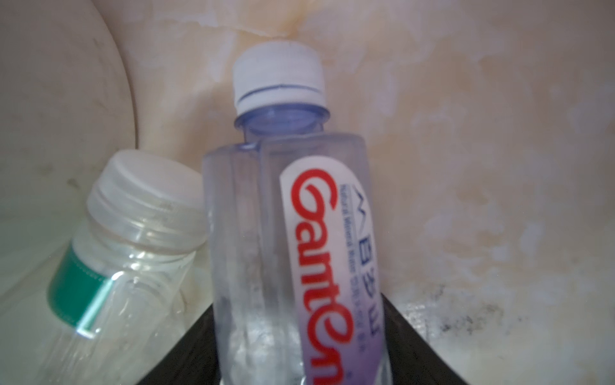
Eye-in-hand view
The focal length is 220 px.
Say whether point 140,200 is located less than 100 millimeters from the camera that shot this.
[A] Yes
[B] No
[A] Yes
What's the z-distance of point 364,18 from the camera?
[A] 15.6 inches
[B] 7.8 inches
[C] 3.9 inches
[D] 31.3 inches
[C] 3.9 inches
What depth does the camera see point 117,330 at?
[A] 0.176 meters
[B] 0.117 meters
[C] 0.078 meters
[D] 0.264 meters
[C] 0.078 meters
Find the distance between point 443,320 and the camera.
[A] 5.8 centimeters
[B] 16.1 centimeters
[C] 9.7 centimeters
[C] 9.7 centimeters
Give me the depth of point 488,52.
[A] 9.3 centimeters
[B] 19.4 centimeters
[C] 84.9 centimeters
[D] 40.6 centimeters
[A] 9.3 centimeters
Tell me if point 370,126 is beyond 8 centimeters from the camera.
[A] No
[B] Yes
[B] Yes
